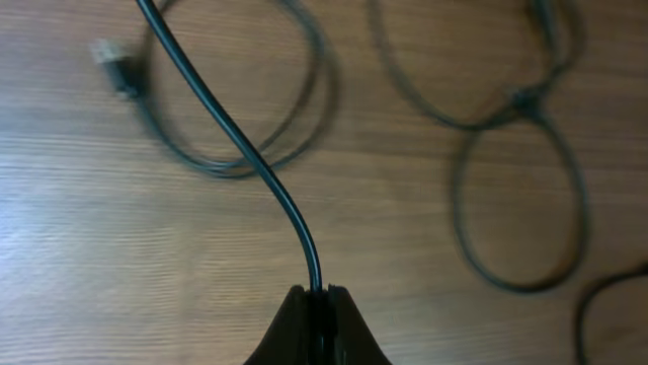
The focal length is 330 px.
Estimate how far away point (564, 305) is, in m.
0.232
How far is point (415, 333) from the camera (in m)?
0.207
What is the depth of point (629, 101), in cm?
26.5
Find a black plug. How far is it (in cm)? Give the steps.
Position in the image: (111, 57)
Opposite edges: (100, 40), (137, 95)
Size in the image = sqrt((137 - 100)^2 + (95 - 40)^2) = 66 px
True size: about 3.8 cm
Distance = focal length * true size / size in the image = 330 * 3.8 / 66 = 19.0 cm
